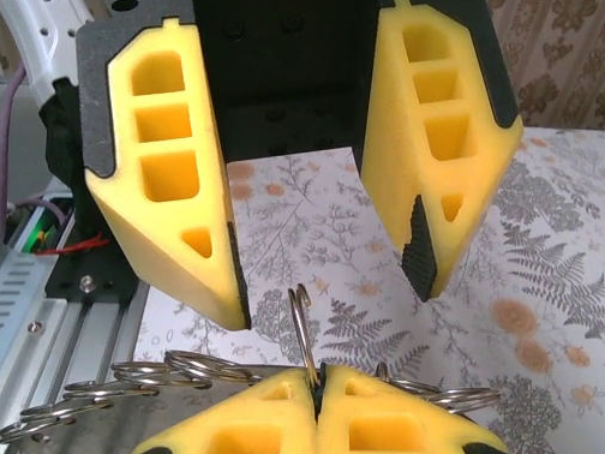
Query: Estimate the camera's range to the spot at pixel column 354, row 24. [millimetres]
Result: Around 131 mm.
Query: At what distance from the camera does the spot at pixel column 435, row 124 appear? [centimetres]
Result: Around 9.9 cm.
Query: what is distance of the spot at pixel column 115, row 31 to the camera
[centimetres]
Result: Around 10.2 cm.
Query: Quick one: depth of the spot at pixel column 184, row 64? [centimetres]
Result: Around 9.9 cm.
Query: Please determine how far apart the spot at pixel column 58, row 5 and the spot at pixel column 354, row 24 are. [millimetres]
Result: Around 306 mm.
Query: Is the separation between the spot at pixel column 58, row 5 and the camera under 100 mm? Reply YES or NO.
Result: NO.
